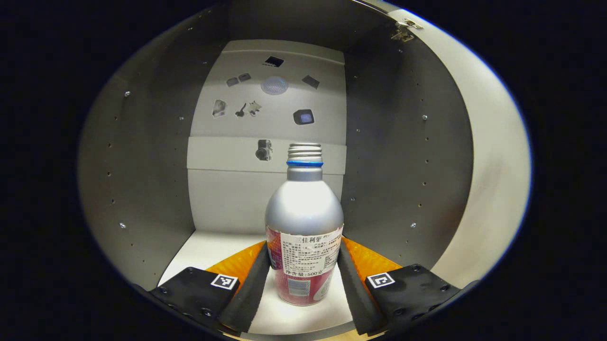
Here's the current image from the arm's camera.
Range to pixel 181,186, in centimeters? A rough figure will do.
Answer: Approx. 23 cm.
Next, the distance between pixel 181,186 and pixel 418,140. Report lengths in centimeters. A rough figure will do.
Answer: Approx. 40 cm.
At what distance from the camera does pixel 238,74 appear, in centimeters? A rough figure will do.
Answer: Approx. 26 cm.
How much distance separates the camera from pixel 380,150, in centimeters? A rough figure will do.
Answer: Approx. 23 cm.
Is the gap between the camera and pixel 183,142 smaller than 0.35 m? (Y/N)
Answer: Y.
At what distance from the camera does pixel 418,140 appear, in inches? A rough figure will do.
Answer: Approx. 6 in.
